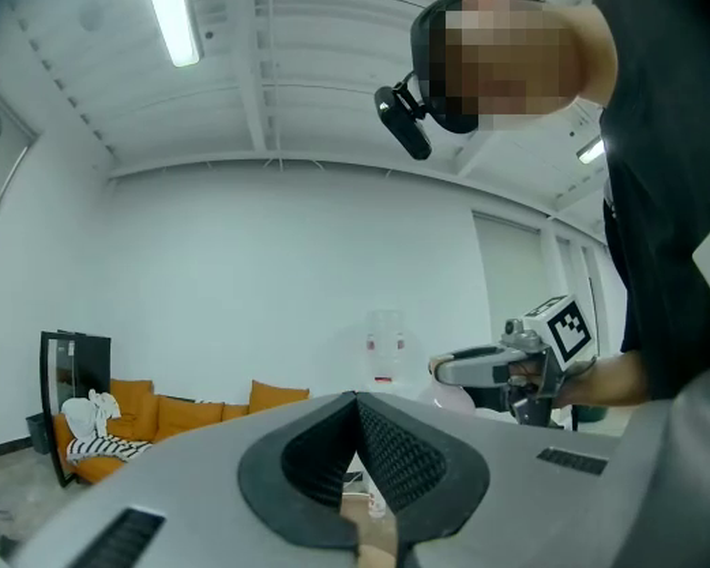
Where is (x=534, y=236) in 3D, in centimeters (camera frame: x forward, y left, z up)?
(243.6, -265.2, 74.4)

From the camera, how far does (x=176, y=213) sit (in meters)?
1.61

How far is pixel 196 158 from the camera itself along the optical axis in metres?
1.62

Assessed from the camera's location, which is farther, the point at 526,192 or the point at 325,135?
the point at 526,192

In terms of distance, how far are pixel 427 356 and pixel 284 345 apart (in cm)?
119.5

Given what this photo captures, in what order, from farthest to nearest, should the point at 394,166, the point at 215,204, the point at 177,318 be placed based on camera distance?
the point at 394,166 > the point at 215,204 > the point at 177,318

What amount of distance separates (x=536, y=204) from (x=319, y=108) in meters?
2.83

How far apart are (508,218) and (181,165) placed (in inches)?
160.78

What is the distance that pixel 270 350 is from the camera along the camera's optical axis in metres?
1.46

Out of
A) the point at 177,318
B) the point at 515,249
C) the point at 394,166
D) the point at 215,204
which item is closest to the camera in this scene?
the point at 177,318

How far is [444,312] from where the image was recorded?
70.33 inches

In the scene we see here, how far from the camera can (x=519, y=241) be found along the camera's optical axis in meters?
2.31

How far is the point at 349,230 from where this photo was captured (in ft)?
6.04

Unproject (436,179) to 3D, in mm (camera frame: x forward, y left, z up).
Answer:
(2234, -973, 1268)

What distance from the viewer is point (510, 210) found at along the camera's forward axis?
225.0cm

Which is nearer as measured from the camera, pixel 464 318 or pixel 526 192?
pixel 464 318

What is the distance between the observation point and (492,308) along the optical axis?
192.3 centimetres

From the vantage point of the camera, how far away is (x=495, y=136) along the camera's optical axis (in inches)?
56.69

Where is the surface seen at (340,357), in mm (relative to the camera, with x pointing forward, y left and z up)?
(1533, 117, -575)

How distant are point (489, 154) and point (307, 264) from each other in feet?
7.30

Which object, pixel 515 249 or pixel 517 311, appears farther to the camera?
pixel 515 249

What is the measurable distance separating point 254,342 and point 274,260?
2.256 ft

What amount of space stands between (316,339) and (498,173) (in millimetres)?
2707
